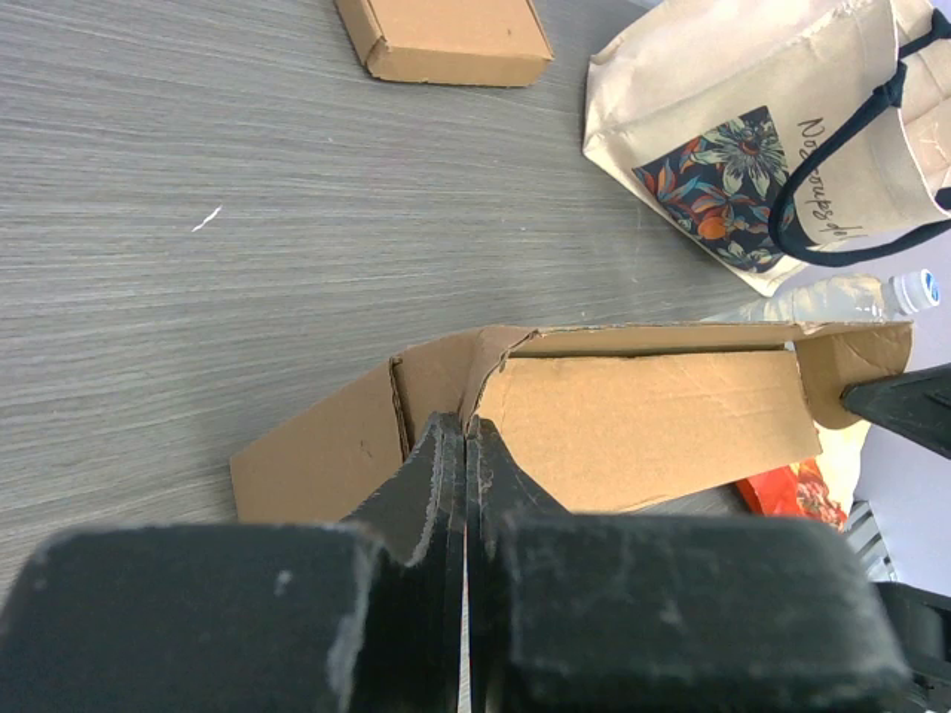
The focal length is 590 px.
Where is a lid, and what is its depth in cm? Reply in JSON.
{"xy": [916, 288], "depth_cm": 43.9}
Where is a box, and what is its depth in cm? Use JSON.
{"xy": [491, 43], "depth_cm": 49.0}
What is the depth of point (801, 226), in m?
0.54
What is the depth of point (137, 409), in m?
0.29
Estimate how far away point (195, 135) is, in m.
0.35
